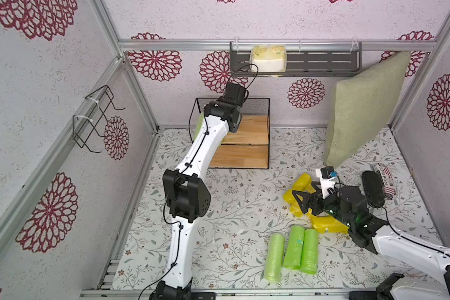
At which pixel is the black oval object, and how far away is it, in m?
(375, 178), 1.033 m
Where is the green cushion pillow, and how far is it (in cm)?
(364, 100), 85.9 cm
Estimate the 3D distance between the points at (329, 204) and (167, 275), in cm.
47.4
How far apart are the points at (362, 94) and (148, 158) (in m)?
0.946
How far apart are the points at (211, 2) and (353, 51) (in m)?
0.538
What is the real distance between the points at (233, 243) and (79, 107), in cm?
65.4
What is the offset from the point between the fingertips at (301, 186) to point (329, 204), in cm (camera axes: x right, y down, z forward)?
6.3, 3.5, -10.6
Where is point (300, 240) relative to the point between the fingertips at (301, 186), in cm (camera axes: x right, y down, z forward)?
-0.5, 18.0, 0.6
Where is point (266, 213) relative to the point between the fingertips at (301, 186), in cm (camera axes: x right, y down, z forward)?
-11.5, 11.7, 11.4
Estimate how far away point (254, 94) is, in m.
1.149
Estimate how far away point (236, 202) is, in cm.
98.2
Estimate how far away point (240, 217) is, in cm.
93.6
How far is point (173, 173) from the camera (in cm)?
58.1
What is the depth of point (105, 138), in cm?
90.6
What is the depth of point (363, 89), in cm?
84.4
